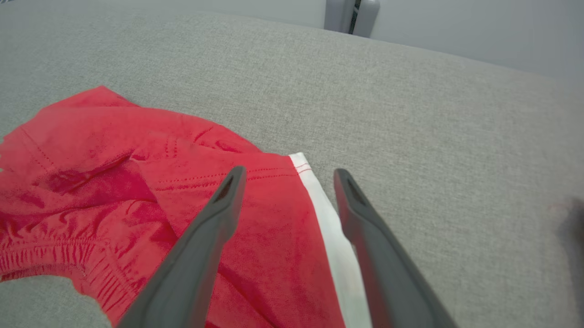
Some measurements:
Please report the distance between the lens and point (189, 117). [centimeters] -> About 17.6 centimeters
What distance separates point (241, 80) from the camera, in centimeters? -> About 22.2 centimeters
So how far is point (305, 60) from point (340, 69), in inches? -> About 1.5 inches
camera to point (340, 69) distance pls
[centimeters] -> About 22.6 centimeters
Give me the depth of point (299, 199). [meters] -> About 0.149 meters
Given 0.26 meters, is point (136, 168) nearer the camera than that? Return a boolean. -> True
